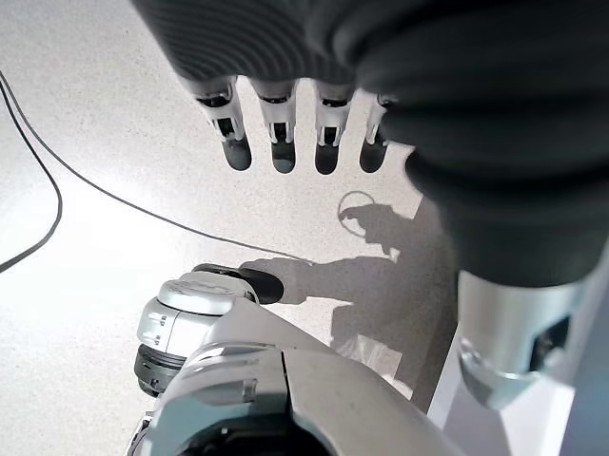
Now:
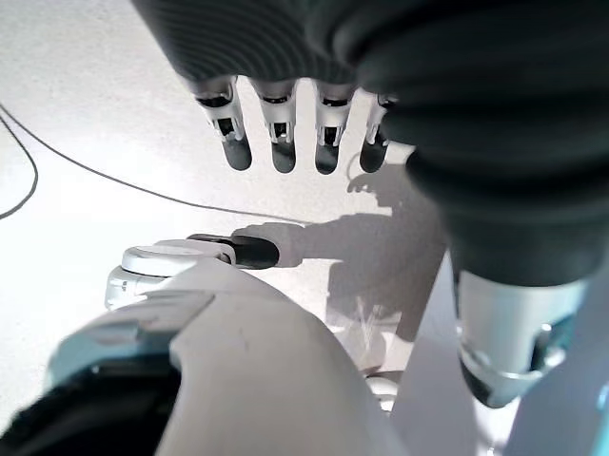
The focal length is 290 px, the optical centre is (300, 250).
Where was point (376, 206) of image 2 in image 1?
[379, 248]
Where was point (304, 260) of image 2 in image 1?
[308, 298]
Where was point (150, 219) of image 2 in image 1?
[161, 249]
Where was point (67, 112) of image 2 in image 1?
[93, 145]
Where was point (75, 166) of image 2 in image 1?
[94, 195]
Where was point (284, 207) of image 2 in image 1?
[291, 244]
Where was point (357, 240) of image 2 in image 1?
[360, 280]
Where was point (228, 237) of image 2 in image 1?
[236, 269]
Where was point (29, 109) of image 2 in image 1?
[56, 139]
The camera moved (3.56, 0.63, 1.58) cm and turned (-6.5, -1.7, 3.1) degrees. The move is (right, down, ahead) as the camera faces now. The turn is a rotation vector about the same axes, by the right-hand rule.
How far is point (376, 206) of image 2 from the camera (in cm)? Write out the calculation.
In image 1: (379, 248)
Lens distortion: small
With the camera's turn undone = (379, 248) rotated by (6.5, 1.7, -3.1) degrees = (388, 210)
Disparity in x = 388 − 376 = 12 px
Pixels from centre = 388 − 300 = 88 px
Depth = (focal length × move right − pixels from centre × move ahead) / disparity = (290 × 3.56 − 88 × 1.58) / 12 = (1032.4 − 139.04) / 12 = 893.36 / 12 = 74.4 cm
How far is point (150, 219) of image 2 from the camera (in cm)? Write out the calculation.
In image 1: (161, 249)
Lens distortion: small
With the camera's turn undone = (161, 249) rotated by (6.5, 1.7, -3.1) degrees = (170, 223)
Disparity in x = 170 − 150 = 20 px
Pixels from centre = 170 − 300 = -130 px
Depth = (focal length × move right − pixels from centre × move ahead) / disparity = (290 × 3.56 − (-130) × 1.58) / 20 = (1032.4 − (-205.4)) / 20 = 1237.8 / 20 = 61.9 cm
